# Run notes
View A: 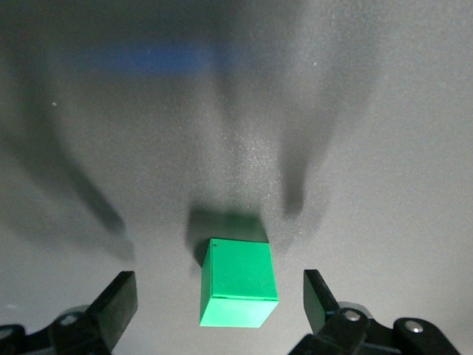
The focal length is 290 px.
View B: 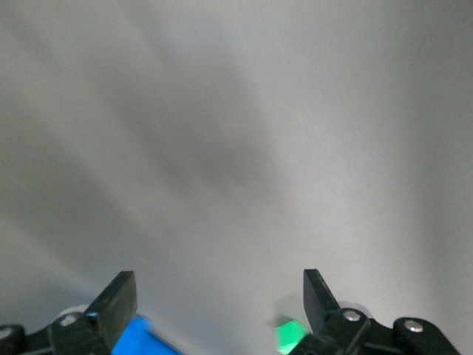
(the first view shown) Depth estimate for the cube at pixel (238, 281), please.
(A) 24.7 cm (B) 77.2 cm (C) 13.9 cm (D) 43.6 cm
(C)
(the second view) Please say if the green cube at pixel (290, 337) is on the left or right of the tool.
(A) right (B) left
(A)
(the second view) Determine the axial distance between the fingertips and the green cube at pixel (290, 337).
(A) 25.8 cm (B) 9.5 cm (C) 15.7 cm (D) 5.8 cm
(A)
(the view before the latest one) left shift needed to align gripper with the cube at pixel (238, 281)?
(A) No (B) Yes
(A)
